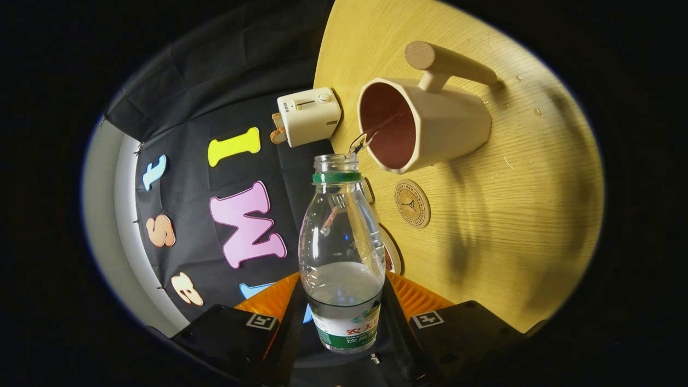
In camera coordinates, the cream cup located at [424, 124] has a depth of 0.086 m.
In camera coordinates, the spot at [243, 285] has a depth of 0.562 m.
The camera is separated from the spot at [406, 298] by 0.091 m.
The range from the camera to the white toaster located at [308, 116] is 0.394 m.
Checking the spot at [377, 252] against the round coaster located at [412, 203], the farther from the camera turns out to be the round coaster located at [412, 203].
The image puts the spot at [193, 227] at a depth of 0.585 m.
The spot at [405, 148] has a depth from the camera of 0.150 m.
